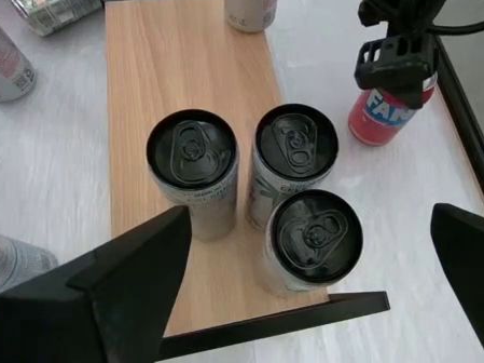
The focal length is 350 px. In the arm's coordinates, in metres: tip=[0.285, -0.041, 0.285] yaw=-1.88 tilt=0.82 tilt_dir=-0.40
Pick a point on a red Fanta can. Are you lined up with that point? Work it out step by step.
Red Fanta can: at (381, 115)
Spot straight below the gripper: (279, 278)
Offset right in the picture ≈ 0.122 m
Offset up in the picture ≈ 0.192 m
Picture right, in the arm's axes = (cos(yaw), sin(yaw)) = (cos(-1.88), sin(-1.88)) = (-0.304, -0.953)
Picture up, in the arm's axes = (-sin(yaw), cos(yaw)) = (0.953, -0.304)
Move = offset right · picture right + offset up · picture up = 0.122 · (-0.304, -0.953) + 0.192 · (0.953, -0.304) = (0.146, -0.175) m
Goal = tip + move = (0.285, -0.041) + (0.146, -0.175) = (0.431, -0.216) m
Length of the move = √(0.146² + (-0.175)²) = 0.228 m
Lined up (within 0.02 m)? 0.228 ≥ 0.02, so no
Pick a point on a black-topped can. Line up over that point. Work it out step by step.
Black-topped can: at (191, 142)
Spot straight below the gripper: (279, 278)
Offset right in the picture ≈ -0.056 m
Offset up in the picture ≈ 0.078 m
Picture right, in the arm's axes = (cos(yaw), sin(yaw)) = (cos(-1.88), sin(-1.88)) = (-0.304, -0.953)
Picture up, in the arm's axes = (-sin(yaw), cos(yaw)) = (0.953, -0.304)
Move = offset right · picture right + offset up · picture up = -0.056 · (-0.304, -0.953) + 0.078 · (0.953, -0.304) = (0.091, 0.030) m
Goal = tip + move = (0.285, -0.041) + (0.091, 0.030) = (0.376, -0.011) m
Length of the move = √(0.091² + 0.030²) = 0.096 m
Lined up before moving (within 0.02 m)? 0.096 ≥ 0.02, so no
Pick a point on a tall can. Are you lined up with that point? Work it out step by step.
Tall can: at (294, 151)
Spot straight below the gripper: (279, 278)
Offset right in the picture ≈ 0.008 m
Offset up in the picture ≈ 0.075 m
Picture right, in the arm's axes = (cos(yaw), sin(yaw)) = (cos(-1.88), sin(-1.88)) = (-0.304, -0.953)
Picture up, in the arm's axes = (-sin(yaw), cos(yaw)) = (0.953, -0.304)
Move = offset right · picture right + offset up · picture up = 0.008 · (-0.304, -0.953) + 0.075 · (0.953, -0.304) = (0.069, -0.030) m
Goal = tip + move = (0.285, -0.041) + (0.069, -0.030) = (0.354, -0.071) m
Length of the move = √(0.069² + (-0.030)²) = 0.075 m
Lined up (within 0.02 m)? 0.075 ≥ 0.02, so no
